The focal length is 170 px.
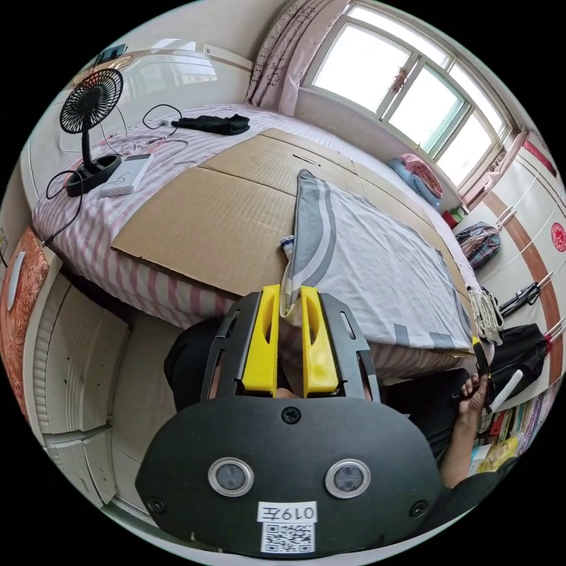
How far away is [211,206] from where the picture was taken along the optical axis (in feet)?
0.90

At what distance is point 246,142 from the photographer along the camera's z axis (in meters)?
0.52

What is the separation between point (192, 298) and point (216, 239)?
10.1 centimetres

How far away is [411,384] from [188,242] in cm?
90.9

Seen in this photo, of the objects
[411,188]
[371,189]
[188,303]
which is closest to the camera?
[188,303]

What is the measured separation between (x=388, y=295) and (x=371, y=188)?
669 mm

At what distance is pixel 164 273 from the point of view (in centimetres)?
21.2

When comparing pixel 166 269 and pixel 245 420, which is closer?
pixel 245 420

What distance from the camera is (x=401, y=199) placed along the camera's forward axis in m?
0.83

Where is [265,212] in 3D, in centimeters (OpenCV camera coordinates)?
(-4.1, -15.2, 31.3)

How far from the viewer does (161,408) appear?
54.0cm

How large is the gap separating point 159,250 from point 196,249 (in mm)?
60

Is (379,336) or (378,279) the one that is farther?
(378,279)

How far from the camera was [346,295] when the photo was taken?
10.80 inches

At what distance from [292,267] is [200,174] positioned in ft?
1.10

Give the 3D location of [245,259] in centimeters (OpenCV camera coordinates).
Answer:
(-6.1, -4.3, 24.7)

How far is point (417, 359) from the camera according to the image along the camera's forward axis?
0.34 meters

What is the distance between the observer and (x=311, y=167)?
543 millimetres

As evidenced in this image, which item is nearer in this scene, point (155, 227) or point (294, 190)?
point (155, 227)

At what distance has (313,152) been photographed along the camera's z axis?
69.3cm

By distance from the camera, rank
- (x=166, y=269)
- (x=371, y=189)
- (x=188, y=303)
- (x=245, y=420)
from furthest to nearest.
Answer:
(x=371, y=189) > (x=188, y=303) > (x=166, y=269) > (x=245, y=420)

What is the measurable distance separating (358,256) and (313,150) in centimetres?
79.0

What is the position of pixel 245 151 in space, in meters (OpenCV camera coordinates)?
(-0.142, -0.484, 0.460)
